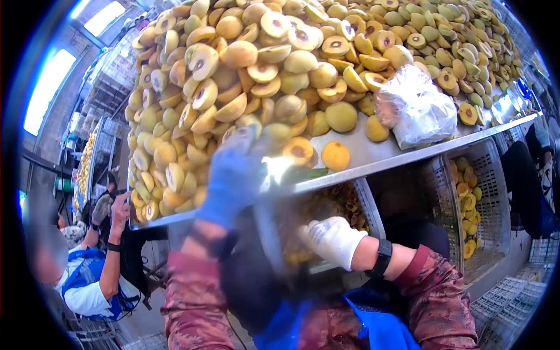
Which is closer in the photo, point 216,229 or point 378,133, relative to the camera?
point 216,229

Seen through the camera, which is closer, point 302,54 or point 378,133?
point 302,54

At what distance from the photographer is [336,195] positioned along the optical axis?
0.637 metres

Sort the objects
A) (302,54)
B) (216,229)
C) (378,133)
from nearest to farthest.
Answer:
(216,229) → (302,54) → (378,133)

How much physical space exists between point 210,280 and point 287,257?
1.271ft

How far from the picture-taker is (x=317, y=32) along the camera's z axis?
0.306 m

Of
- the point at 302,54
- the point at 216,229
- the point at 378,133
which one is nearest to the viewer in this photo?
the point at 216,229

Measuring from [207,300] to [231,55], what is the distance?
417 mm

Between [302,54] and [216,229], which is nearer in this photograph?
[216,229]

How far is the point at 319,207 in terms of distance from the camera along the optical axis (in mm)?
656

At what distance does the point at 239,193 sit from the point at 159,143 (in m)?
0.346

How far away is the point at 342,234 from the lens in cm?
27.8

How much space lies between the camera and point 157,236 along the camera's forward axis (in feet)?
2.149

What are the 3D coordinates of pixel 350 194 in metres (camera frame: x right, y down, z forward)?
(0.197, 0.057, 0.628)

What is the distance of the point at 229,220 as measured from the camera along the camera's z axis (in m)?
0.250

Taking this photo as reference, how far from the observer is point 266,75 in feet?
1.012

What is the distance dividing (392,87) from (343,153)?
0.573 feet

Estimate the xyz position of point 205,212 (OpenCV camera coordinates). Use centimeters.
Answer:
(-13.8, 5.1, 24.6)

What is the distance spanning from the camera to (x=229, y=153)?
25.6 centimetres

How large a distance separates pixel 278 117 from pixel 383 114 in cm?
22.4

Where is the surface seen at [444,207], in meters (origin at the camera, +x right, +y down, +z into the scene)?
(0.559, 0.106, 0.493)

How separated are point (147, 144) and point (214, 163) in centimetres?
30.3

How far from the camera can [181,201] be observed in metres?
0.402
